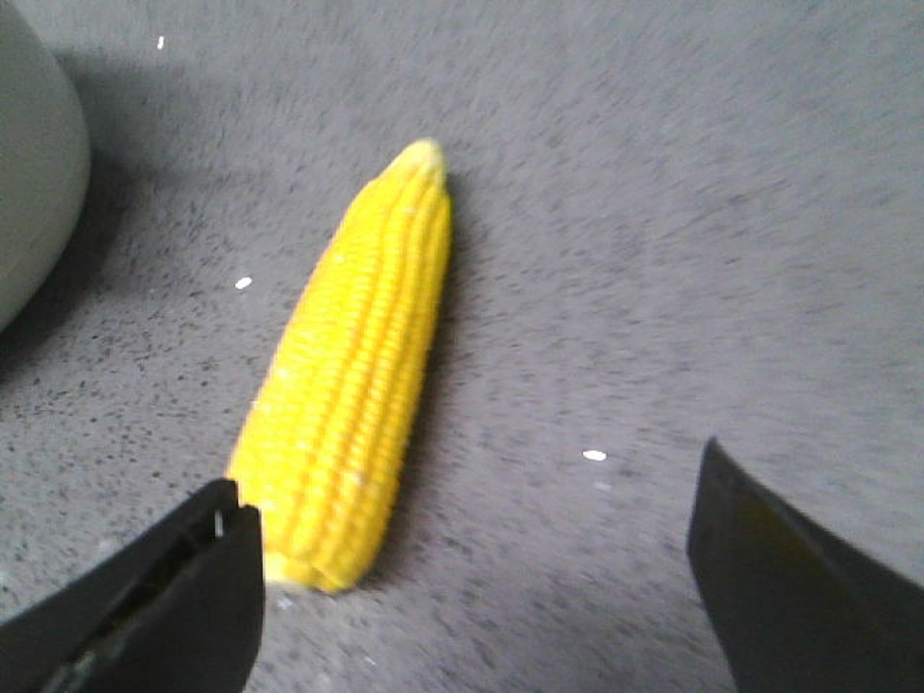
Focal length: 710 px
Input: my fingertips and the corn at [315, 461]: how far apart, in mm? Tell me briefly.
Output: Distance from the fingertips to the corn: 102 mm.
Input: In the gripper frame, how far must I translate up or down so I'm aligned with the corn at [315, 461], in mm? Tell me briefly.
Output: It's 38 mm down.
